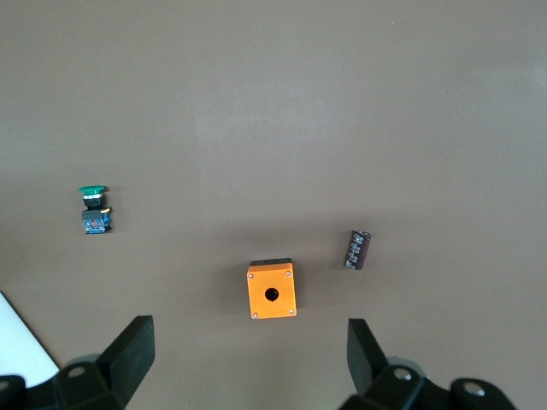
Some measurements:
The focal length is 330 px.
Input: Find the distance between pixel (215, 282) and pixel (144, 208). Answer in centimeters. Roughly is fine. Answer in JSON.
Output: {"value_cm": 18}
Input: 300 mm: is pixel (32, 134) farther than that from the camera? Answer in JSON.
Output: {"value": true}
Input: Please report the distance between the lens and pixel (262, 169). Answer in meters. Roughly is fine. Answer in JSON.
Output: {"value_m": 0.55}
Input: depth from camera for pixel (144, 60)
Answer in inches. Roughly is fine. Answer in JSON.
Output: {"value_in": 21}
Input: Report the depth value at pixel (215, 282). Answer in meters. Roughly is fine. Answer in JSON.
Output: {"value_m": 0.59}
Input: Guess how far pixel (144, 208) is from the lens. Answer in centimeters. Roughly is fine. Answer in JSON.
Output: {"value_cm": 57}
